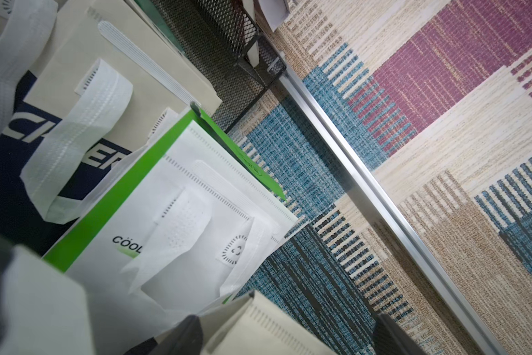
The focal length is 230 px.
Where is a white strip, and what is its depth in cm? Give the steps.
Pixel: (94, 114)
Endpoints: (34, 206), (113, 69)
Apparent span = √((113 - 34)² + (206 - 69)²) = 158 px
Physical span ≈ 11.2 cm
Depth = focal length · physical span / apparent span = 230 · 11.2 / 158 = 16.3 cm
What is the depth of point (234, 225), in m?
0.186
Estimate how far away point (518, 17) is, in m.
0.367
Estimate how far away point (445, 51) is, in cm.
39.3
